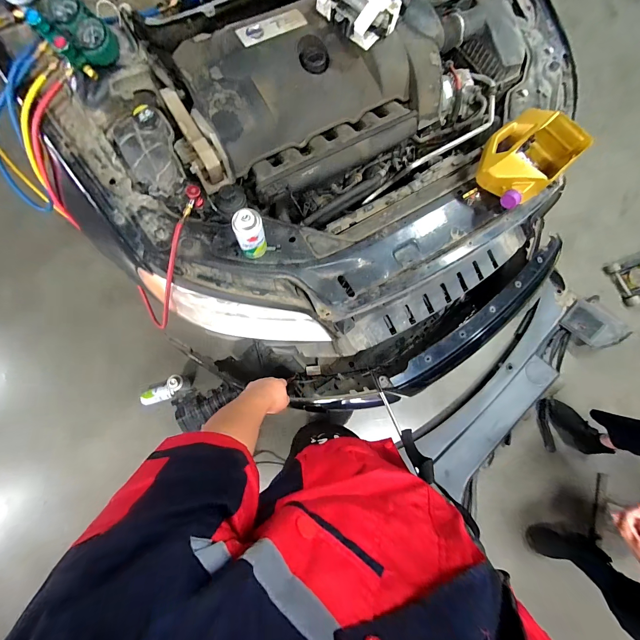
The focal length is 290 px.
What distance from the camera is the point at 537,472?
1.387 m

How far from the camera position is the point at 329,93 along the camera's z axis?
2.674 feet

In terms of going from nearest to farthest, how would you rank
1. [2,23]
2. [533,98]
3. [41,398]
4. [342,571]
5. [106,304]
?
[342,571] < [2,23] < [533,98] < [106,304] < [41,398]

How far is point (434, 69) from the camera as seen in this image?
0.878m

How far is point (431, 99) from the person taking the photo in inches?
35.73

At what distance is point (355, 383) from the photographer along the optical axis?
4.014 feet

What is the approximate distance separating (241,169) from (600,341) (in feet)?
6.088

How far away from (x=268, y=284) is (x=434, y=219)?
0.510 meters

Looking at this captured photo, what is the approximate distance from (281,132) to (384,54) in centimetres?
36.7

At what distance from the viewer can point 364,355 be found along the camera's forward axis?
1406mm

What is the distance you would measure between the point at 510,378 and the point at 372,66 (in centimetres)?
139.7

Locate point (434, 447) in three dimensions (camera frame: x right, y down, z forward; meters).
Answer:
(0.524, 0.585, 1.338)

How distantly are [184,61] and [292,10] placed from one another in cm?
32.6

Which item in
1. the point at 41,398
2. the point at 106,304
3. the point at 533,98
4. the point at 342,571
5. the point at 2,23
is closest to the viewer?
the point at 342,571

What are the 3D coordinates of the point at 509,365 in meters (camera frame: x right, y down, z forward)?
(0.940, 0.225, 1.447)

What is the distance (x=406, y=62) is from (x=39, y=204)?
3.824 feet

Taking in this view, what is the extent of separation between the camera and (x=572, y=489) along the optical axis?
4.412ft

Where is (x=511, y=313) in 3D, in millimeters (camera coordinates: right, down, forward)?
(680, -23, 1037)

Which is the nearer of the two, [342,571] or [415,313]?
[342,571]

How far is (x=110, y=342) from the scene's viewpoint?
135.8 cm

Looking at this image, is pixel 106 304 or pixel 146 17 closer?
pixel 146 17

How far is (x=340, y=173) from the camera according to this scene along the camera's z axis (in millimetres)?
873

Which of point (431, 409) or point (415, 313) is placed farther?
point (431, 409)
